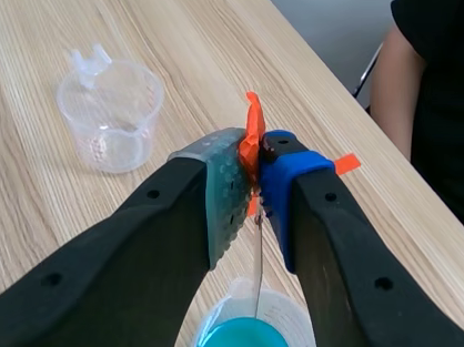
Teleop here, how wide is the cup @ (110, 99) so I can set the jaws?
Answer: 0.090 metres.
